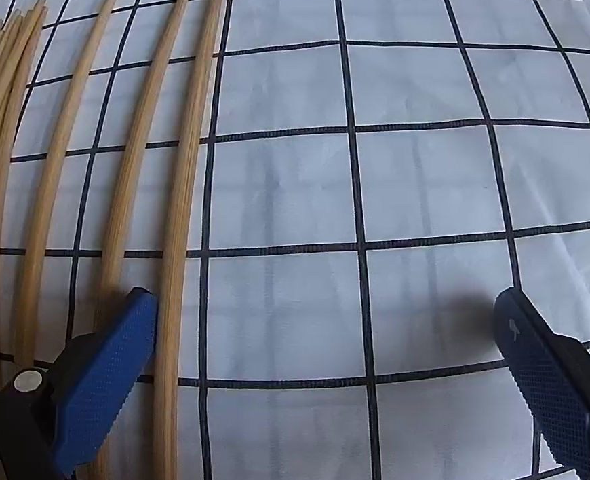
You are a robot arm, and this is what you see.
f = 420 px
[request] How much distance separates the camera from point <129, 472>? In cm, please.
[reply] That's 10.6 centimetres.
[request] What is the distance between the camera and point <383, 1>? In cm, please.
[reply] 15.0 centimetres.
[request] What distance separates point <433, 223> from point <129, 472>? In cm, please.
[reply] Around 12.1 centimetres, point to point.
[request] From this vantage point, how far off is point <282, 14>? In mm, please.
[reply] 153 millimetres from the camera.
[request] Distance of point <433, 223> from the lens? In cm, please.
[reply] I'd say 12.1 centimetres.
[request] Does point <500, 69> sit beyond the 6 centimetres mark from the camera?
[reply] yes
